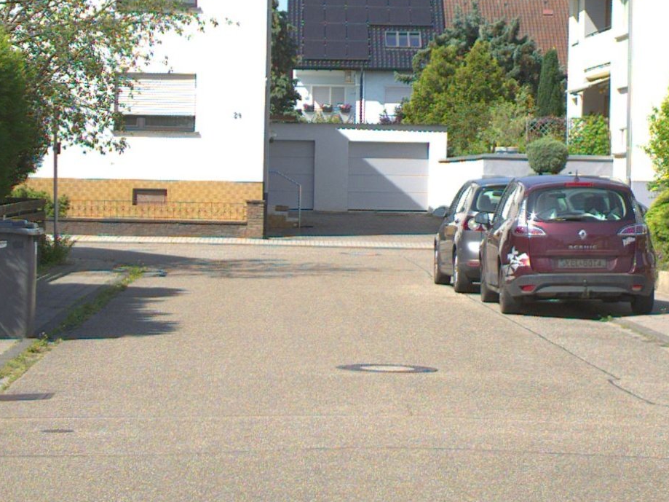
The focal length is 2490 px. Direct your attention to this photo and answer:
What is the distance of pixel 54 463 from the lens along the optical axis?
13.3 meters

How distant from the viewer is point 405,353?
21.3m

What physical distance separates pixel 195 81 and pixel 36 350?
118 ft

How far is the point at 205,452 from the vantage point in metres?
13.6

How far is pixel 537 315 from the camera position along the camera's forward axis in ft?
94.2

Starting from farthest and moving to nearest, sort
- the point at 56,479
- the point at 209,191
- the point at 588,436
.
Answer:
the point at 209,191, the point at 588,436, the point at 56,479

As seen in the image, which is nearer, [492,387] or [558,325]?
[492,387]

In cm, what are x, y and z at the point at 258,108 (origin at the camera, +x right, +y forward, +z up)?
(-175, 5682, 321)

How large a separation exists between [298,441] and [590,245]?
14.7 m

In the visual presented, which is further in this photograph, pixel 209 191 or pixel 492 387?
pixel 209 191

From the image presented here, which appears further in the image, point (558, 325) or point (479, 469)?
point (558, 325)

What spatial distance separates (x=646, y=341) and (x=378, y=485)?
1317 cm

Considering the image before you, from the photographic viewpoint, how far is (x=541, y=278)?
1133 inches

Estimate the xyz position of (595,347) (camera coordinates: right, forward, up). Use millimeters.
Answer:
(2444, 23456, -903)

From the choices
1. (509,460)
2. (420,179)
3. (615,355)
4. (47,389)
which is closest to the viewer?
(509,460)

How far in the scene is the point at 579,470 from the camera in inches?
522

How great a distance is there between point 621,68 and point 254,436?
49713 mm

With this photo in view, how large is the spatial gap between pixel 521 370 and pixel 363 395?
321cm

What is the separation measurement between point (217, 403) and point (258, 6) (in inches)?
1598

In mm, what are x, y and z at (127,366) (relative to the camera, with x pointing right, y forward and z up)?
(-1662, 19957, -916)

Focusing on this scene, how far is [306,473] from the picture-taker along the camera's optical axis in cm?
1282

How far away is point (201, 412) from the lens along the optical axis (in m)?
16.1

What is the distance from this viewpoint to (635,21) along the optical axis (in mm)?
60649
